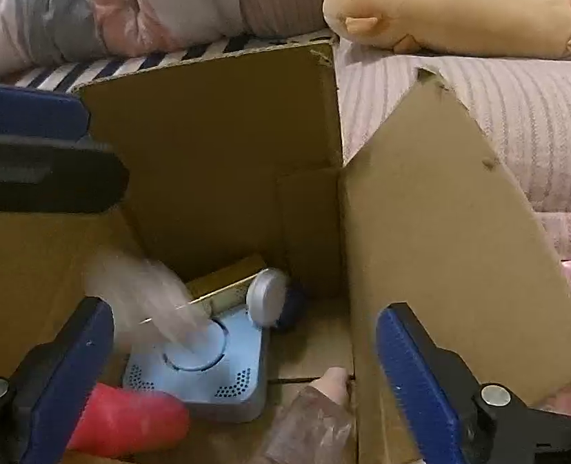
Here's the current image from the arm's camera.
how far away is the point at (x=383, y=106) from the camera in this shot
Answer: 31.9 centimetres
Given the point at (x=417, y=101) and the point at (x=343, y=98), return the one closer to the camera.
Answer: the point at (x=417, y=101)
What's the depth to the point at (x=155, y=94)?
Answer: 18.8 centimetres
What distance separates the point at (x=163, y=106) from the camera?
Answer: 19.3 centimetres
